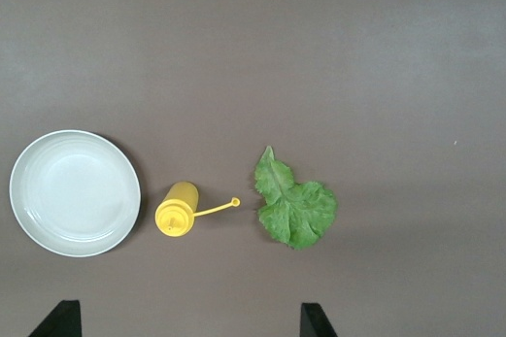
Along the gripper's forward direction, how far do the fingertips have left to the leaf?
Approximately 42.0 centimeters.
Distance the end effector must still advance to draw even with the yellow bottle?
Approximately 28.4 centimeters.
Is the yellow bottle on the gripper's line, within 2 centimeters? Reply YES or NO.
NO.
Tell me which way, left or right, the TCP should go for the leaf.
Right.
